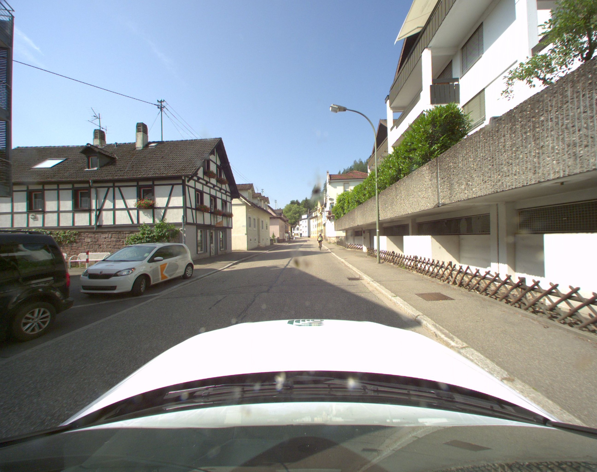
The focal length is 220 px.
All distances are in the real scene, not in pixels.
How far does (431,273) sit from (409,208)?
2.26 metres

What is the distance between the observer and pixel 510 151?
380 centimetres

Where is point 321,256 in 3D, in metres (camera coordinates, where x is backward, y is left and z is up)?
(-16.12, -1.38, -1.57)

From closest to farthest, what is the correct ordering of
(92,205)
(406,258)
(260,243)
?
(406,258) → (92,205) → (260,243)

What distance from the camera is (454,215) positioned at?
795 cm

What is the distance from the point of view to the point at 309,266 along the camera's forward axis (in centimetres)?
1098

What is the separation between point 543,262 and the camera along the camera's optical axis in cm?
402

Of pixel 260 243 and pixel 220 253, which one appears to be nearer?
pixel 220 253

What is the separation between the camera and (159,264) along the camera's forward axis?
7321 mm

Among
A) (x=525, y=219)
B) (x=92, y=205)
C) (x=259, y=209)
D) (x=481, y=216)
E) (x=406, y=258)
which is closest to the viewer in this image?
(x=525, y=219)

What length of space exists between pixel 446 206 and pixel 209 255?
1555 cm

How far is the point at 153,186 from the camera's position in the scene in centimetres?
1384

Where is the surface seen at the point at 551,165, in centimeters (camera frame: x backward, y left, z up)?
(-315, -351, 96)

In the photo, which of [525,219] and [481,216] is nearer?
[525,219]

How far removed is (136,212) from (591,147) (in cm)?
1785

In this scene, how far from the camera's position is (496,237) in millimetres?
5944

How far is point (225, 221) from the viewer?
65.5 feet

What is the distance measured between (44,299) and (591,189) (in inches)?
406

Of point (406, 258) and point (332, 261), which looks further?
point (332, 261)

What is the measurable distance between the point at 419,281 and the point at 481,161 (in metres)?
3.53

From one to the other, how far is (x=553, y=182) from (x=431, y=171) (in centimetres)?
279

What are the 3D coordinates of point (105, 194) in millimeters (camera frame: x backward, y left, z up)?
(-14084, 12438, 2514)

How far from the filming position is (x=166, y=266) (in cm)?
758
